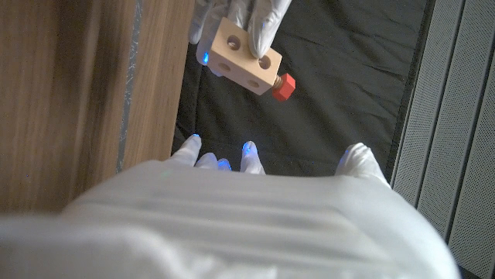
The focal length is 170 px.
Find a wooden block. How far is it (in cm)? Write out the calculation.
Position in the image: (250, 70)
Edge pixels: (213, 41), (276, 75)
Size in the image = √((276 - 213)² + (75 - 41)²) = 72 px
Real size ≈ 5.9 cm
Distance from the camera = focal length · real size / size in the image = 170 · 5.9 / 72 = 13.9 cm
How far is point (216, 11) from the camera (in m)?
0.19
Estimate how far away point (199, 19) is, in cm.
21.1
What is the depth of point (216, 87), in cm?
55.4
